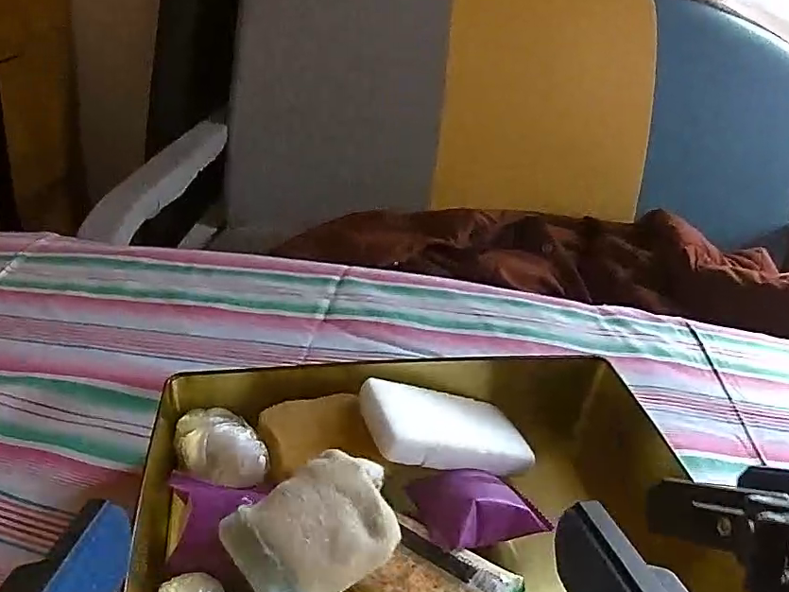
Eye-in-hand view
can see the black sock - No
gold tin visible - Yes
